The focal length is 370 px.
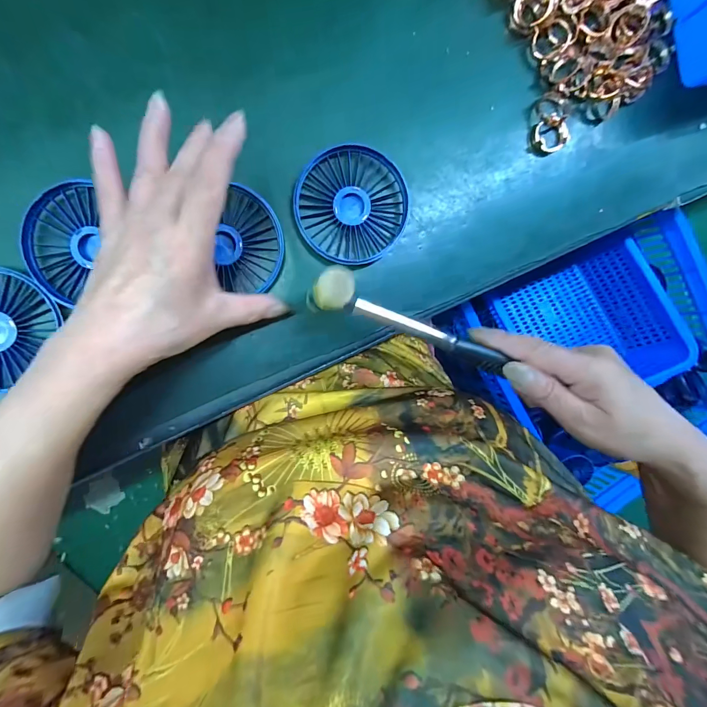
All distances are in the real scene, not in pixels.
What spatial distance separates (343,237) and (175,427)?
0.203 m

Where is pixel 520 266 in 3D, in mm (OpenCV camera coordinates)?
(142, -76, 331)

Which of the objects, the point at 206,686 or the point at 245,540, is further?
the point at 245,540

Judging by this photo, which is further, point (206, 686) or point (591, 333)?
point (591, 333)

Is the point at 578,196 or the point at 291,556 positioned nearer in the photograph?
the point at 291,556

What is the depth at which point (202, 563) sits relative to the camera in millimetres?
174

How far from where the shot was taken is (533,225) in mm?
329

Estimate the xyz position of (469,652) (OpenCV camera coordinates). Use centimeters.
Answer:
(4.0, 10.6, 13.6)

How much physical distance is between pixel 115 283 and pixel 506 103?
0.327 m

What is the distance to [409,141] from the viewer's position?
289 millimetres

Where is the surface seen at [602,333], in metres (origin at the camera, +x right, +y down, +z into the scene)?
(0.509, -0.044, 0.809)

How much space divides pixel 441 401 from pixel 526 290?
26.03 inches

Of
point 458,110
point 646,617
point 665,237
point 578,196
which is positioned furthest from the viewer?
point 665,237

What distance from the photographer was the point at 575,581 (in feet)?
0.559

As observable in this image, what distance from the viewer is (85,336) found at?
189 millimetres

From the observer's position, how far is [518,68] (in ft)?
1.007

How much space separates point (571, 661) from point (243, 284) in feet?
0.894

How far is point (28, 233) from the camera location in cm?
23.4

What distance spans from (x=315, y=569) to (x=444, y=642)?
0.193ft

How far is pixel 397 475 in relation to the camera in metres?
0.211

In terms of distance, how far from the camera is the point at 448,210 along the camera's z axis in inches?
12.13

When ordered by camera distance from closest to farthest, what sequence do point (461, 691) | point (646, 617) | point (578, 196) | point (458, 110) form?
point (461, 691)
point (646, 617)
point (458, 110)
point (578, 196)

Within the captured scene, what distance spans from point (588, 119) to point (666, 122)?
0.231 ft
